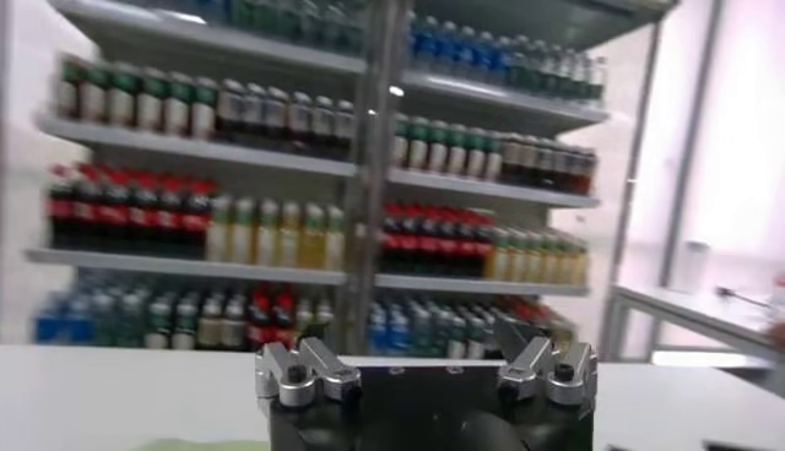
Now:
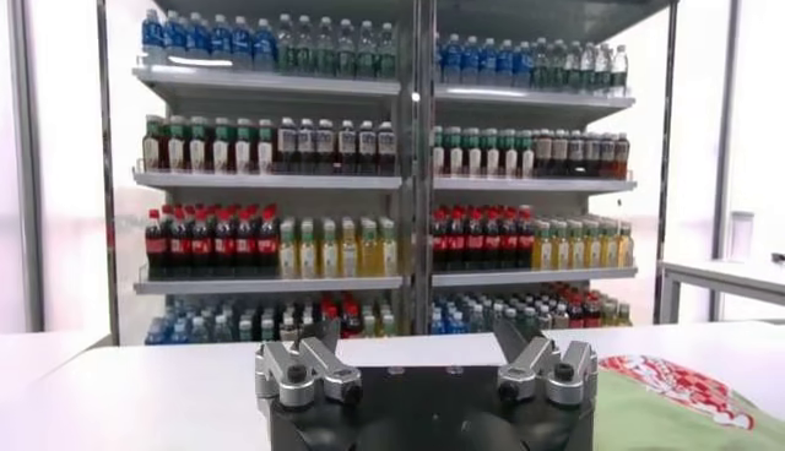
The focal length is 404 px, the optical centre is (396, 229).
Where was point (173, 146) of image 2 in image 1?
[95, 95]
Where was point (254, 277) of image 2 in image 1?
[177, 256]
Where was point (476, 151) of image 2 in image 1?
[439, 146]
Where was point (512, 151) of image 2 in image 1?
[477, 151]
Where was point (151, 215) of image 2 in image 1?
[56, 171]
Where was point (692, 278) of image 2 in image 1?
[641, 305]
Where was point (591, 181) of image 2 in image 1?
[555, 194]
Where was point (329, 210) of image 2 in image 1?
[271, 190]
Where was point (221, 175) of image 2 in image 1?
[150, 136]
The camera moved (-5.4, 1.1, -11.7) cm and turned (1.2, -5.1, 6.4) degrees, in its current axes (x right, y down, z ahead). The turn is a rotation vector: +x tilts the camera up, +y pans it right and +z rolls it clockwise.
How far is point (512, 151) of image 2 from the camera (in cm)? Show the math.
In image 1: (477, 151)
Lens distortion: small
Corrected for the turn = (477, 151) rotated by (-1.2, 5.1, -6.4) degrees = (506, 147)
Disparity in x = 506 - 512 = -6 px, too small to triangulate
Estimated depth ~ 154.6 cm
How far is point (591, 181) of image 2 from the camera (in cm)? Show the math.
In image 1: (555, 194)
Lens distortion: small
Corrected for the turn = (555, 194) rotated by (-1.2, 5.1, -6.4) degrees = (593, 181)
Disparity in x = 593 - 591 = 2 px, too small to triangulate
Estimated depth ~ 157.0 cm
